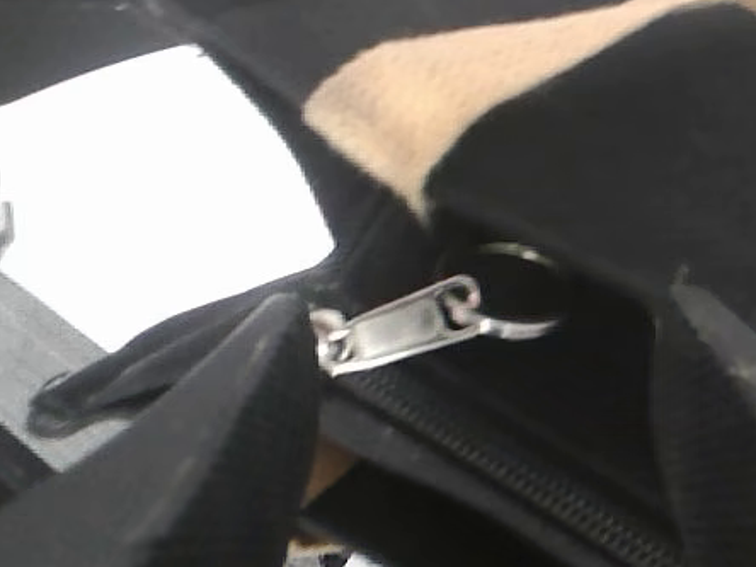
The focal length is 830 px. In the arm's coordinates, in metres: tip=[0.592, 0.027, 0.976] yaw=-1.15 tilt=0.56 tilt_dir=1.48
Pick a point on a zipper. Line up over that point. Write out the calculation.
Zipper: at (526, 465)
Spot straight below the gripper: (542, 320)
Offset right in the picture: about 0.002 m
Offset up in the picture: about -0.021 m
Picture right, in the arm's axes = (cos(yaw), sin(yaw)) = (cos(-1.15), sin(-1.15)) = (0.408, -0.913)
Picture up, in the arm's axes = (-sin(yaw), cos(yaw)) = (0.913, 0.408)
Move = offset right * picture right + offset up * picture up = 0.002 * (0.408, -0.913) + (-0.021) * (0.913, 0.408) = (-0.018, -0.010) m
Target = tip + move = (0.592, 0.027) + (-0.018, -0.010) = (0.574, 0.017) m
Length of the move = sqrt((-0.018)^2 + (-0.010)^2) = 0.021 m
Already lined up (within 0.02 m)? 0.021 >= 0.02, so no
